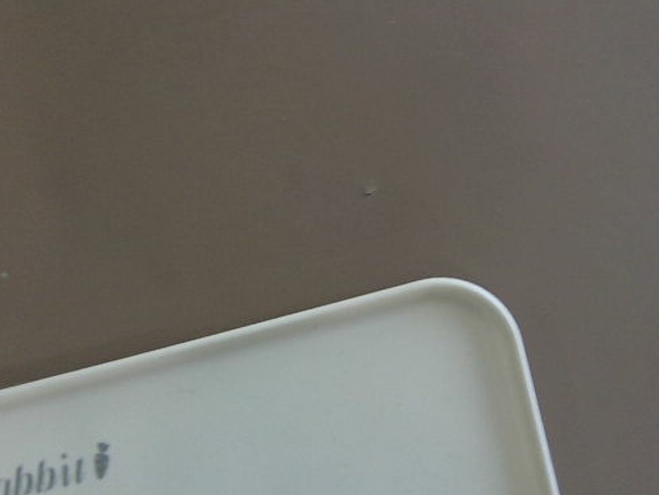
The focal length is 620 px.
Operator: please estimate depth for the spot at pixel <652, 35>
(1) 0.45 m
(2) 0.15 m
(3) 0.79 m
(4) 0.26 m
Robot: 4
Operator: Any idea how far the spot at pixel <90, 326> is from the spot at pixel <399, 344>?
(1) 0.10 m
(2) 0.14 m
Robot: 2
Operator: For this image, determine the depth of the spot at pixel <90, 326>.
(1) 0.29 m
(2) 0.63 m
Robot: 1
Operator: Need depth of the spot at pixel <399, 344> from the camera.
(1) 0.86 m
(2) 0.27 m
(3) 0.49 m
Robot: 2
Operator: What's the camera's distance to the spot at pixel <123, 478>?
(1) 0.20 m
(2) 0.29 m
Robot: 2
